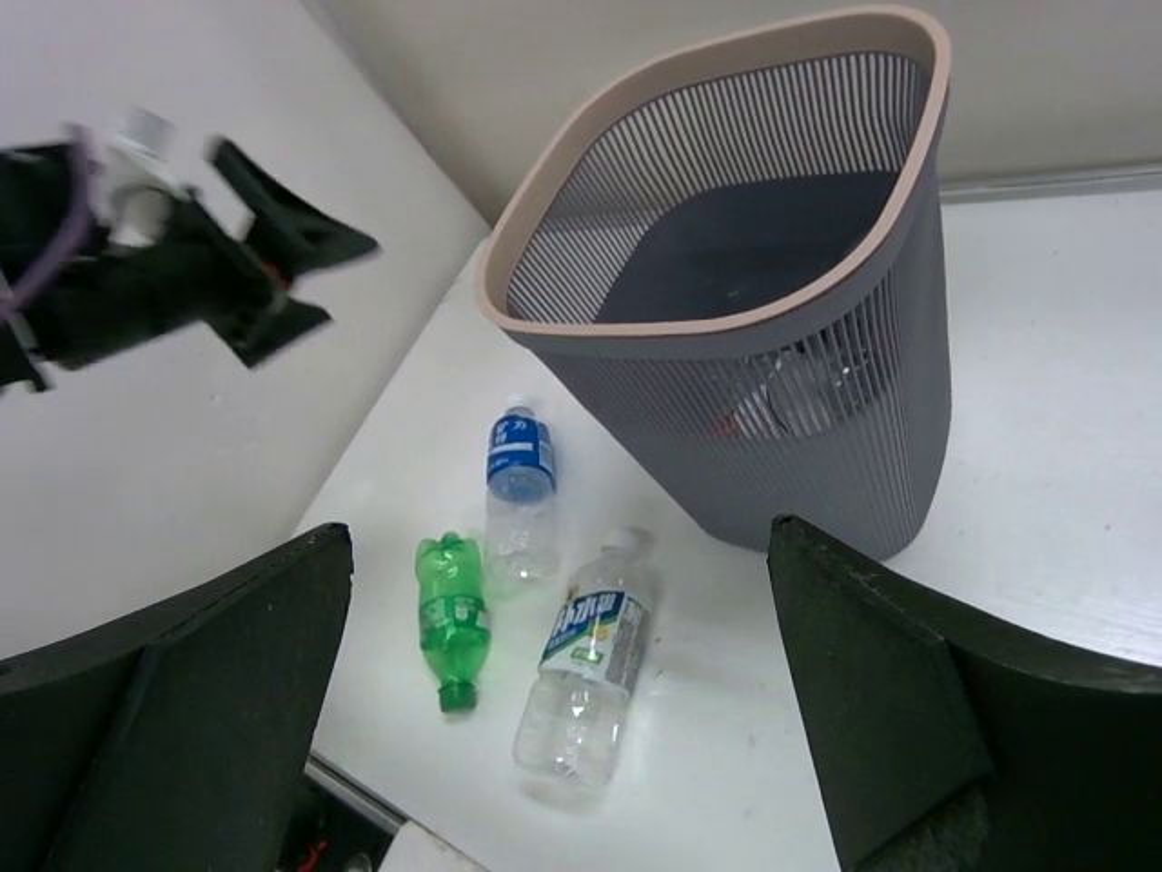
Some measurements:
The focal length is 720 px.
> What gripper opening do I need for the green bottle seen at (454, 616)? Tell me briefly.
5.9 centimeters, roughly.
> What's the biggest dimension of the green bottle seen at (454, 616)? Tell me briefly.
16.1 centimeters, roughly.
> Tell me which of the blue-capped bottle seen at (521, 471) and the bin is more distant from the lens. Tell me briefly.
Looks like the blue-capped bottle.
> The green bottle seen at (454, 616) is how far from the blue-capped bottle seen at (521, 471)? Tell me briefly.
14.8 centimeters
